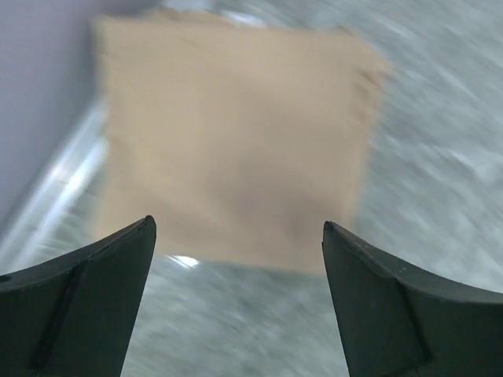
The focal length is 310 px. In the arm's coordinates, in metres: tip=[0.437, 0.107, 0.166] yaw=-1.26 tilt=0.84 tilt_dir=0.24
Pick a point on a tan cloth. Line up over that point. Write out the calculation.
Tan cloth: pixel (238, 131)
Going straight down, the gripper lands at: (232, 201)
Offset right in the picture ~ 0.005 m
Offset up in the picture ~ 0.067 m
Picture right, in the arm's axes = (cos(yaw), sin(yaw)) = (cos(-1.26), sin(-1.26)) = (0.306, -0.952)
Picture up, in the arm's axes = (-sin(yaw), cos(yaw)) = (0.952, 0.306)
Move = offset right * picture right + offset up * picture up = 0.005 * (0.306, -0.952) + 0.067 * (0.952, 0.306) = (0.065, 0.016) m
Target = tip + move = (0.437, 0.107) + (0.065, 0.016) = (0.502, 0.123) m
Distance to move = sqrt(0.065**2 + 0.016**2) = 0.067 m
Lined up before the move (within 0.02 m)? 0.067 >= 0.02, so no
